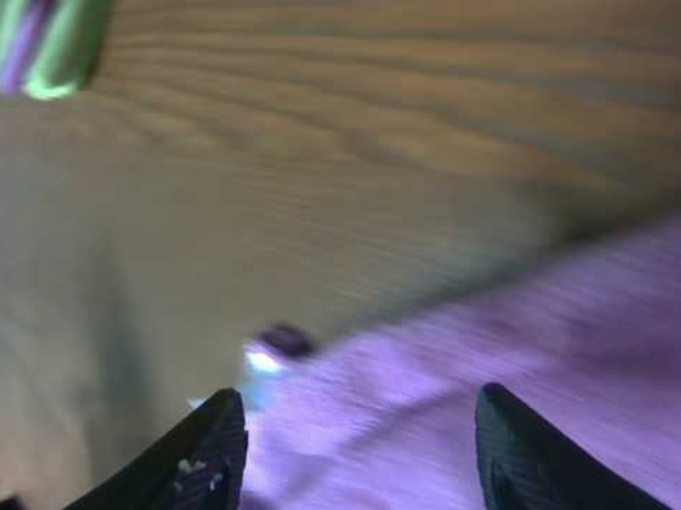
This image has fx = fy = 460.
[INFO] depth offset pixel (243, 381) relative to pixel (555, 303): 10.1cm
[INFO] pixel (352, 138) camera depth: 18.5cm
[INFO] more distant: pixel (30, 190) or pixel (627, 337): pixel (30, 190)
[INFO] pixel (627, 337) / pixel (555, 303) distance: 2.1cm
[INFO] camera-to-pixel (535, 326) distance: 13.9cm
[INFO] pixel (565, 34) distance from lens: 13.2cm
